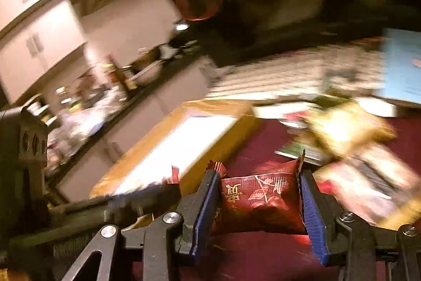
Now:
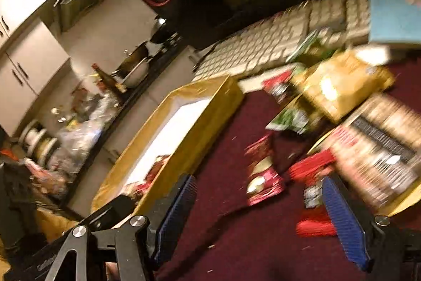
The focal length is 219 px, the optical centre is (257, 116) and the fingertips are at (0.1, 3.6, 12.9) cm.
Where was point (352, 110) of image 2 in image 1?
[353, 152]
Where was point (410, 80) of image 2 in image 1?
[405, 134]
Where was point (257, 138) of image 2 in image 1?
[268, 160]
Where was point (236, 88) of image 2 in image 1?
[251, 113]
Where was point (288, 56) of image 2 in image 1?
[302, 94]
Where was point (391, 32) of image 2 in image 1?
[396, 91]
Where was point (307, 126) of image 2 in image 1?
[314, 158]
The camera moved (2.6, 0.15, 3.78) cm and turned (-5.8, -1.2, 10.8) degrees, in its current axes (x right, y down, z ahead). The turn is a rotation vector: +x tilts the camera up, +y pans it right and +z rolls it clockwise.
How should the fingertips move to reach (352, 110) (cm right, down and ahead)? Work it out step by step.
Same point in image 1: (353, 152)
Lens distortion: small
With the camera's turn undone = (353, 152) rotated by (5.8, 1.2, -10.8) degrees = (361, 111)
Parallax in x = 361 − 352 = 9 px, too small to triangulate
Depth by eye ≈ 16.6 cm
Right of the camera ≈ 7.7 cm
Down from the camera ≈ -0.5 cm
Offset = (right, down, depth) − fingertips = (7.7, -0.5, 16.6) − (0.1, 3.6, 12.9) = (7.6, -4.1, 3.7) cm
Between the fingers? no
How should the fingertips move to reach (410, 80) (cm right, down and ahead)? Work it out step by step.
Same point in image 1: (405, 134)
Lens distortion: too large to triangulate
Depth by eye ≈ 16.8 cm
Right of the camera ≈ 14.5 cm
Down from the camera ≈ -3.4 cm
Offset = (right, down, depth) − fingertips = (14.5, -3.4, 16.8) − (0.1, 3.6, 12.9) = (14.4, -7.0, 3.9) cm
Between the fingers? no
